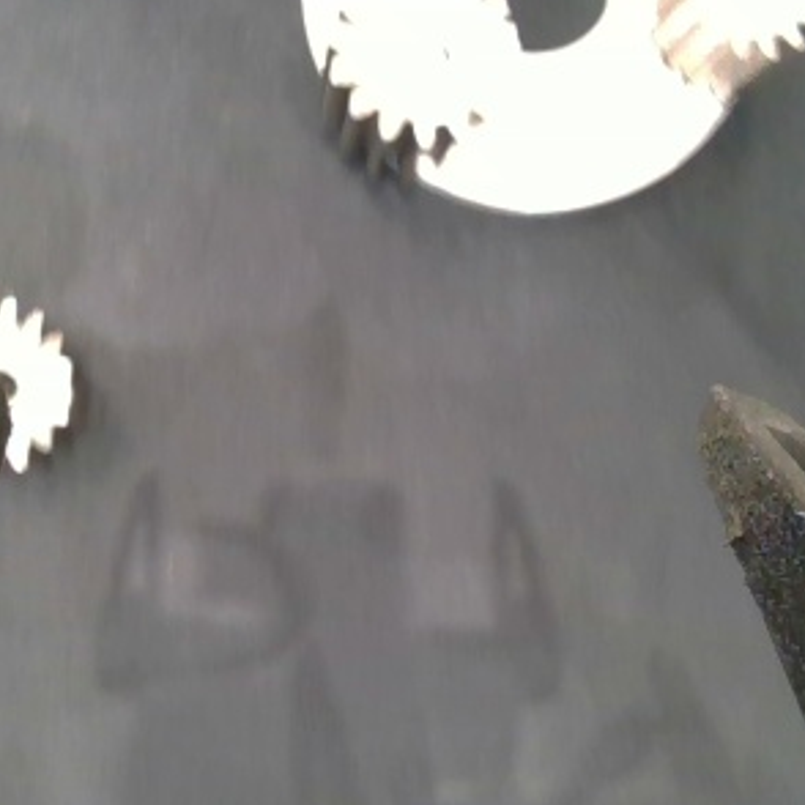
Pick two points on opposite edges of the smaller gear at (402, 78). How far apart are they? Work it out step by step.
Actual size ≈ 6.0 cm
Edge pixels: (328, 118), (509, 22)
Apparent size = √((509 − 328)² + (118 − 22)²) = 205 px
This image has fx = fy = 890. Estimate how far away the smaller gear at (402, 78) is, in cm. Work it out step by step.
Depth = focal length × actual size ÷ apparent size = 890 × 6.0 ÷ 205 = 26.0 cm
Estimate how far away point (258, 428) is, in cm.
26.4
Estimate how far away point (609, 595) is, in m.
0.265
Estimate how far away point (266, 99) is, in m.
0.271
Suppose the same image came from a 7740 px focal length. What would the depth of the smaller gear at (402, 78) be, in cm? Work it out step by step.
Depth = focal length × actual size ÷ apparent size = 7740 × 6.0 ÷ 205 = 226.5 cm
